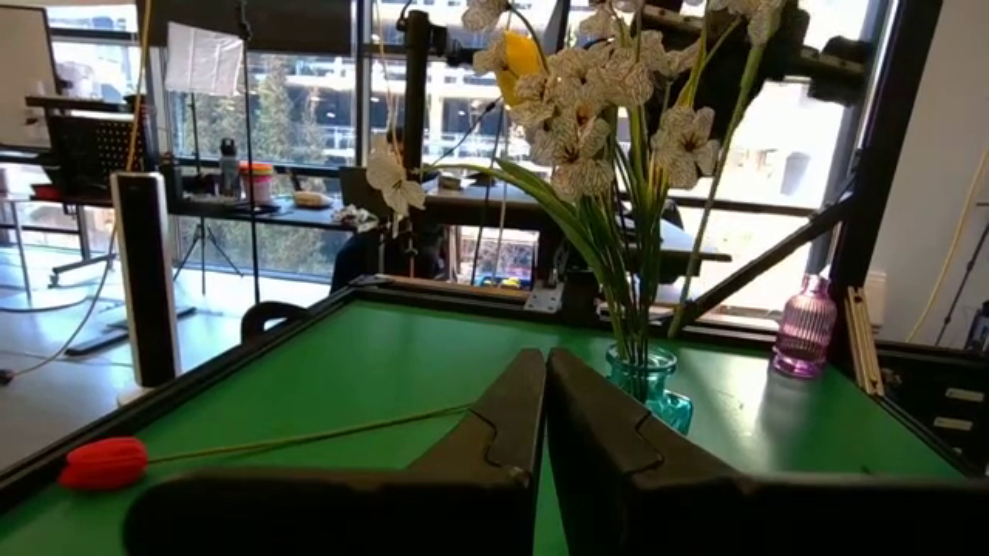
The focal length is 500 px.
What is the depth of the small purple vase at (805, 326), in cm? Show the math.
True size ≈ 13.7 cm
Endpoints: (794, 375), (817, 276)
Apparent size = √((817 - 794)² + (375 - 276)²) = 102 px
Depth = focal length × true size / apparent size = 500 × 13.7 / 102 = 67.2 cm
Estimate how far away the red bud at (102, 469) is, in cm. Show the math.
True size ≈ 3.5 cm
Endpoints: (102, 439), (102, 490)
Apparent size = 490 - 439 = 51 px
Depth = focal length × true size / apparent size = 500 × 3.5 / 51 = 34.3 cm
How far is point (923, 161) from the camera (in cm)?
278.1
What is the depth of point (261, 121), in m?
3.454
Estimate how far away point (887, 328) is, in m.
2.997
